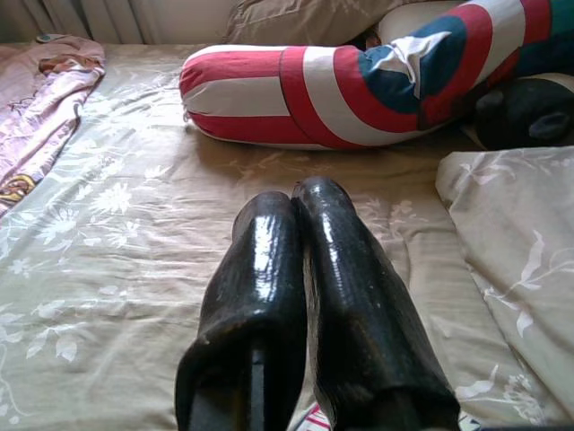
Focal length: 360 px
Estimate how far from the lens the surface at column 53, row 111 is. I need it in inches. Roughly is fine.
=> About 34 in
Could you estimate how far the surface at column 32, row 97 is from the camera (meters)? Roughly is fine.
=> About 0.94 m
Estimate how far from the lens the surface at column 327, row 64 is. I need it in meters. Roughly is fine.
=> About 0.67 m
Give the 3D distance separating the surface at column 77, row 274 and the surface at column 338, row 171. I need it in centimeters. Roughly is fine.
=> About 49 cm
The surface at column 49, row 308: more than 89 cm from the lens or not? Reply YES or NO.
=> NO
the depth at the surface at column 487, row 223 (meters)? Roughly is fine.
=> About 0.52 m
